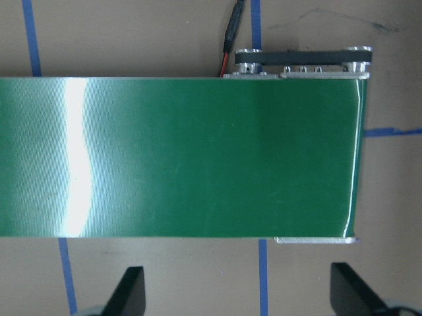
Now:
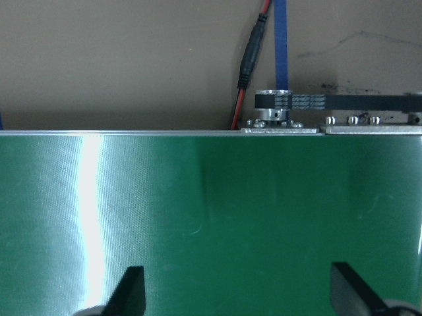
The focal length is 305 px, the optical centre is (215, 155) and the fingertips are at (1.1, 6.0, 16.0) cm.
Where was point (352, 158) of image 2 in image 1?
[300, 95]
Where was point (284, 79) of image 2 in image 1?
[258, 45]
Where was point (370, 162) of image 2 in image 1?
[314, 98]
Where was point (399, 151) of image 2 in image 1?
[335, 90]
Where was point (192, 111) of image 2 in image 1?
[189, 69]
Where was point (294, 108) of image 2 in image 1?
[263, 62]
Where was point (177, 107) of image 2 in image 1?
[178, 66]
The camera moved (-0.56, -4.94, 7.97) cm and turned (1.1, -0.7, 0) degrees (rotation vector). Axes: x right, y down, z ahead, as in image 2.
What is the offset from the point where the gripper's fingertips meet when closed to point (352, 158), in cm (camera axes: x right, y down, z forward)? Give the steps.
Same point in image 1: (300, 95)
Lens distortion: small
With the camera's turn undone = (300, 95) rotated by (-1.1, 0.7, 0) degrees = (304, 101)
Parallax in y = 101 − 158 = -57 px
Pixels from centre = 101 − 155 = -54 px
Depth = (focal length × move down − pixels from centre × move ahead) / parallax = (305 × (-4.94) − (-54) × 7.97) / (-57) = (-1506.7 − (-430.38)) / (-57) = -1076.32 / (-57) = 18.9 cm
Right of the camera = (x − centre x) × depth / focal length = (352 − 215) × 18.9 / 305 = 8.5 cm
Down from the camera = (y − centre y) × depth / focal length = (158 − 155) × 18.9 / 305 = 0.2 cm
From the fingertips = (right, down, depth) − fingertips = (8.5, 0.2, 18.9) − (1.1, 6.0, 16.0) = (7.4, -5.8, 2.9) cm
Between the fingers? no
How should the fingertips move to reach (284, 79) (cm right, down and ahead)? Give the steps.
Same point in image 1: (258, 45)
Lens distortion: small
With the camera's turn undone = (258, 45) rotated by (-1.1, 0.7, 0) degrees = (262, 51)
Parallax in y = 51 − 79 = -28 px
Pixels from centre = 51 − 155 = -104 px
Depth = (focal length × move down − pixels from centre × move ahead) / parallax = (305 × (-4.94) − (-104) × 7.97) / (-28) = (-1506.7 − (-828.88)) / (-28) = -677.82 / (-28) = 24.2 cm
Right of the camera = (x − centre x) × depth / focal length = (284 − 215) × 24.2 / 305 = 5.5 cm
Down from the camera = (y − centre y) × depth / focal length = (79 − 155) × 24.2 / 305 = -6.0 cm
From the fingertips = (right, down, depth) − fingertips = (5.5, -6.0, 24.2) − (1.1, 6.0, 16.0) = (4.4, -12.0, 8.2) cm
Between the fingers? no
